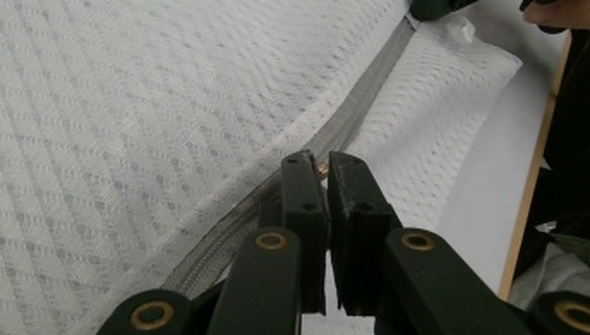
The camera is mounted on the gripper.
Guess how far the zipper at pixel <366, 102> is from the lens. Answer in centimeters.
~19.2 centimeters.
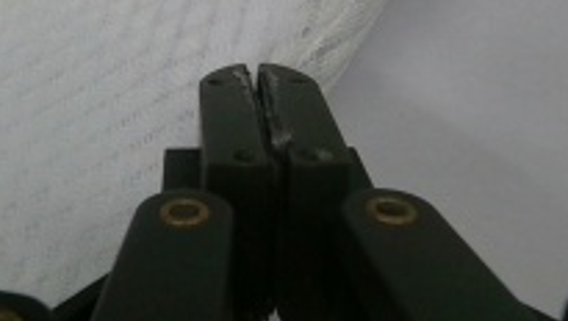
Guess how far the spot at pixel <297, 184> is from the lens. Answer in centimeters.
~7.6 centimeters.
